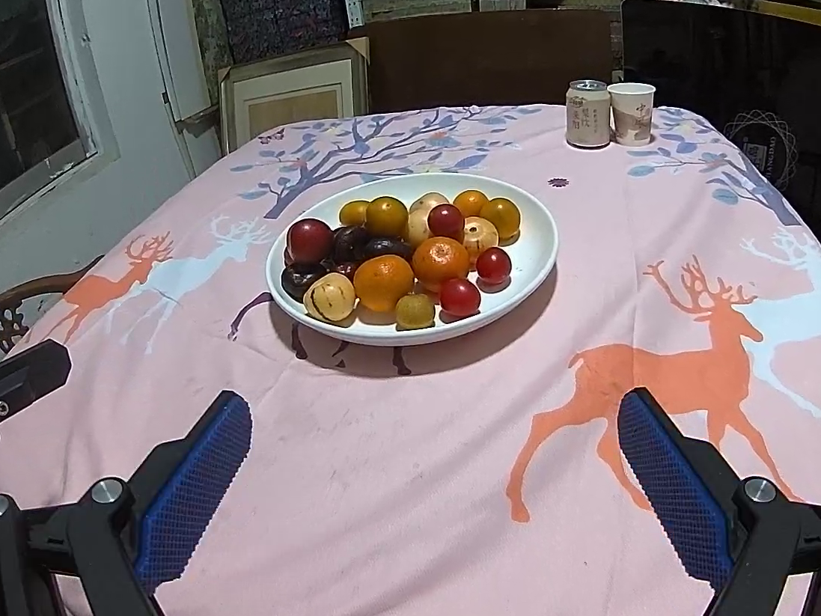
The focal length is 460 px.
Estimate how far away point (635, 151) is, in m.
0.60
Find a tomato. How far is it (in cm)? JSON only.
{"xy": [310, 239], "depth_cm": 36.3}
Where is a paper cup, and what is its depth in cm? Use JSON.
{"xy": [630, 97], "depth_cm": 57.3}
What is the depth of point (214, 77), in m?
1.62
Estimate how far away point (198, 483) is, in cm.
7.9
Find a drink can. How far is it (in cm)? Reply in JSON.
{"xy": [589, 104], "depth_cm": 58.5}
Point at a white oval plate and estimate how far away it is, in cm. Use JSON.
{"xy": [539, 259], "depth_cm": 37.3}
